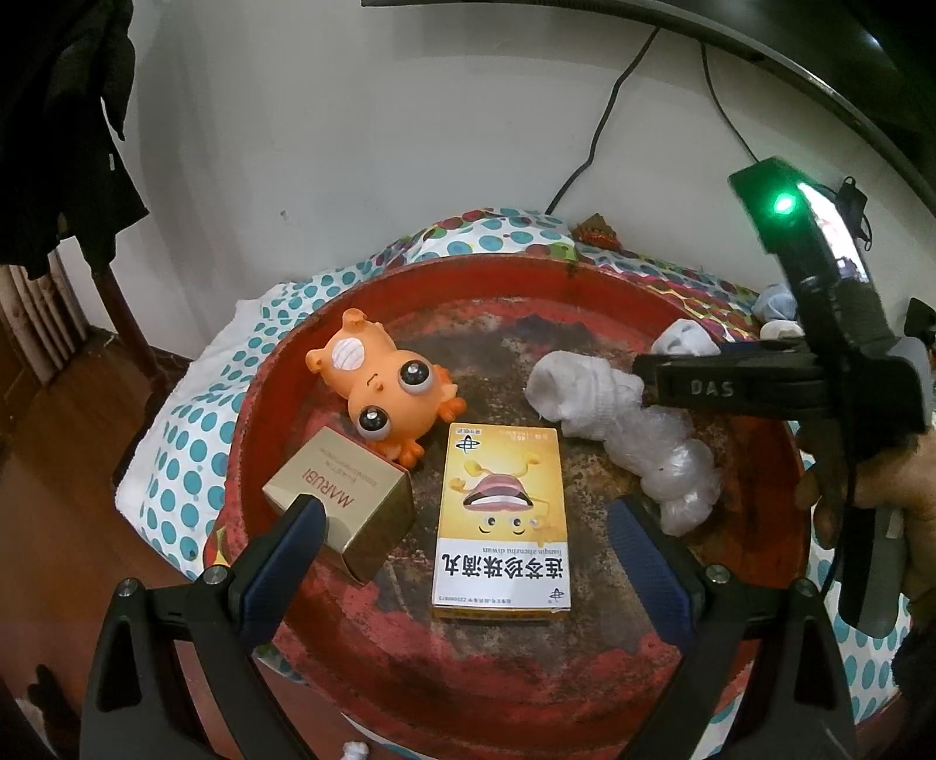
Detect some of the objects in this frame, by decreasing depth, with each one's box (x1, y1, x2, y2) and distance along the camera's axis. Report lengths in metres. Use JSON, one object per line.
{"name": "polka dot cloth", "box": [116, 208, 909, 758], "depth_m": 0.273}
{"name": "orange toy", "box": [306, 309, 467, 469], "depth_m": 0.165}
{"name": "clear plastic bag", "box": [605, 406, 693, 477], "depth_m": 0.163}
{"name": "clear plastic bag", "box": [641, 439, 714, 505], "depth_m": 0.146}
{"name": "clear plastic bag", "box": [660, 490, 714, 537], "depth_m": 0.144}
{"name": "gold cardboard box", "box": [263, 427, 415, 584], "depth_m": 0.122}

